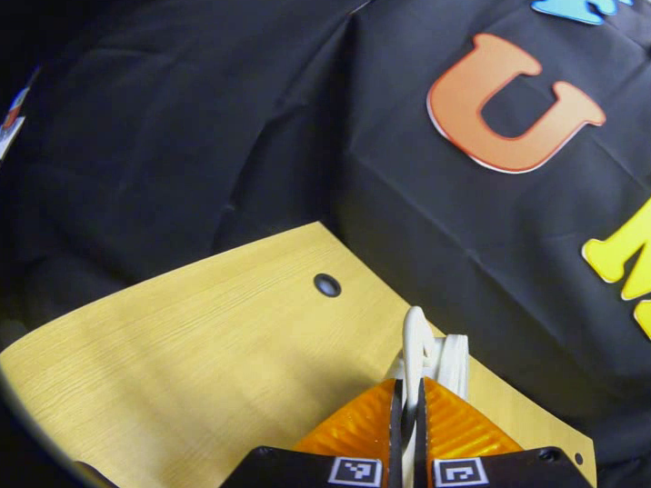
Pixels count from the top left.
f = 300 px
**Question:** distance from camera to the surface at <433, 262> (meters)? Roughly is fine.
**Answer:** Somewhere near 0.52 m.

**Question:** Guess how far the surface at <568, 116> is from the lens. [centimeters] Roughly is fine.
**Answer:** 33 cm, roughly.

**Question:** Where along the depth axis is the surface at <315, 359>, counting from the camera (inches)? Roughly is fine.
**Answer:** The camera is 14 in from the surface at <315, 359>.

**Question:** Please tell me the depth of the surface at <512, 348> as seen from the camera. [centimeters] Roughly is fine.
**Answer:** The camera is 47 cm from the surface at <512, 348>.

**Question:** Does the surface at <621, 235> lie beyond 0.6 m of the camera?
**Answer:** no

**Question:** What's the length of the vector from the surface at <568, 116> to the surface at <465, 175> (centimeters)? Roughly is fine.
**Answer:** 24 cm or so.

